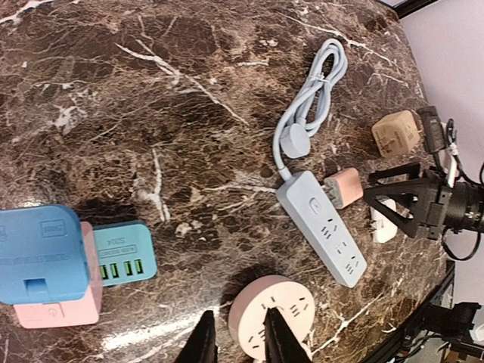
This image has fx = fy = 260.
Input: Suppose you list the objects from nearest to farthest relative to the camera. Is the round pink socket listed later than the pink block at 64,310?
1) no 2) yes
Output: 2
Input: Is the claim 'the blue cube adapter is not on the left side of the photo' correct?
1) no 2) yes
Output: 1
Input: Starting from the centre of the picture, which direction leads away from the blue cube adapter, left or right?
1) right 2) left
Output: 1
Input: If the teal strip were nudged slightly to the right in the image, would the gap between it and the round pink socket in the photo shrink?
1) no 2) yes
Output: 2
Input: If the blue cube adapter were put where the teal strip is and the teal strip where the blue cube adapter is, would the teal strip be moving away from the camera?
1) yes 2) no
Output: 2
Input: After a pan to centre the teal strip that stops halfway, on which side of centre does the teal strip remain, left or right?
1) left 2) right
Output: 1
